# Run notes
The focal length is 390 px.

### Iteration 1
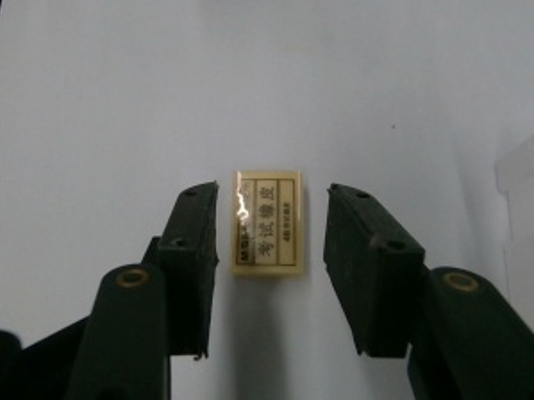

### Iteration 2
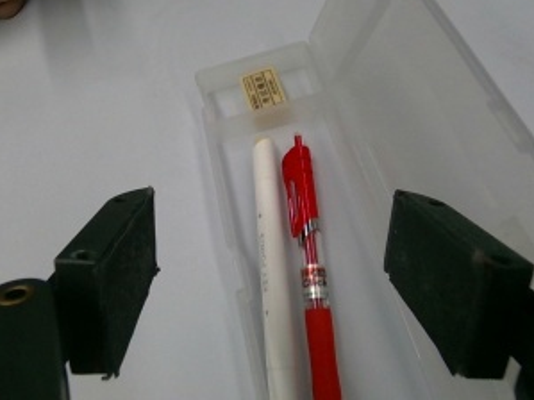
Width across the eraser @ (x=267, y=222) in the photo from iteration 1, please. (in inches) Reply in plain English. For the eraser @ (x=267, y=222) in the photo from iteration 1, the width is 0.8in.
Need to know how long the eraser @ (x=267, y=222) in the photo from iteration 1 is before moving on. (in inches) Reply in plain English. The estimate for the length of the eraser @ (x=267, y=222) in the photo from iteration 1 is 1.3in.
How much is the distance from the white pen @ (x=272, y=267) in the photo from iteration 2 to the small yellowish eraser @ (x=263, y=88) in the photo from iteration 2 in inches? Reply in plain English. distance from the white pen @ (x=272, y=267) in the photo from iteration 2 to the small yellowish eraser @ (x=263, y=88) in the photo from iteration 2 is roughly 4.3in
